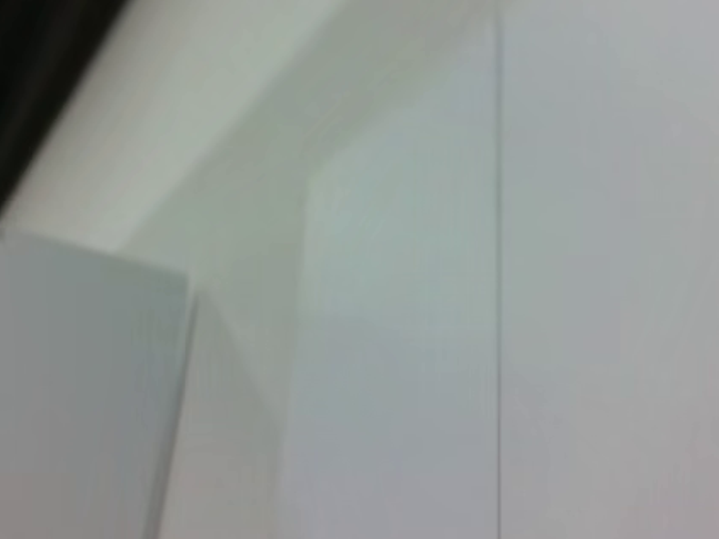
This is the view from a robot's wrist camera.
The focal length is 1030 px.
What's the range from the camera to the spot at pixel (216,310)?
147.0 centimeters.
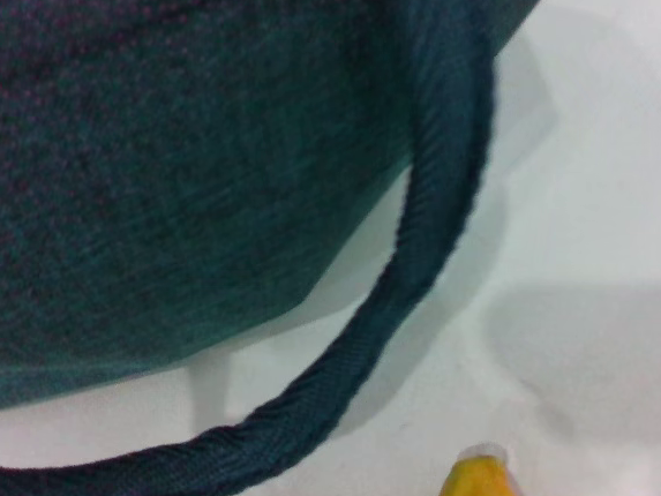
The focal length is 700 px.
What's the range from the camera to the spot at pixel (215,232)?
12.4 centimeters.
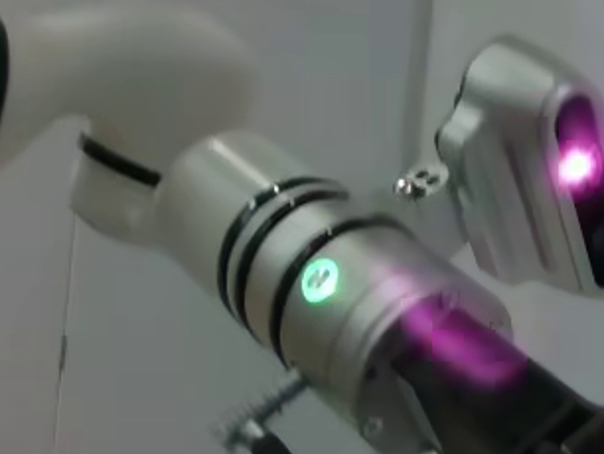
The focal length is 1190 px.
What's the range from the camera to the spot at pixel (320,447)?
127.5 centimeters.
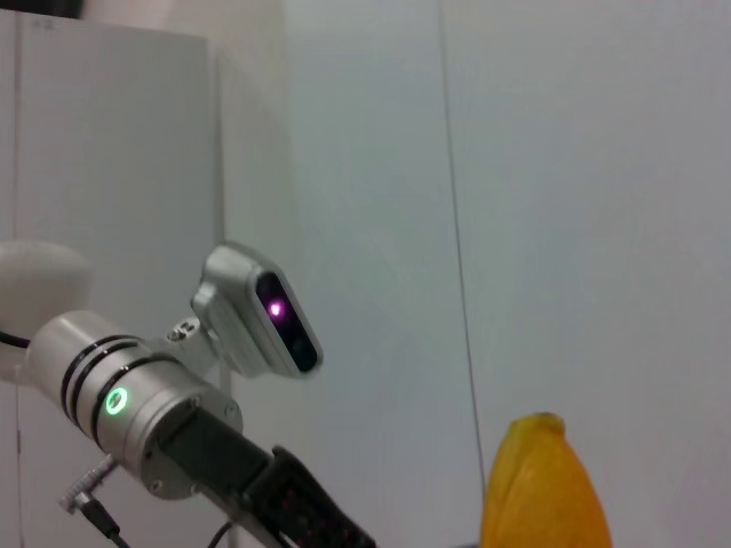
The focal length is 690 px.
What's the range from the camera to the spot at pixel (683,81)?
43.5 centimeters.
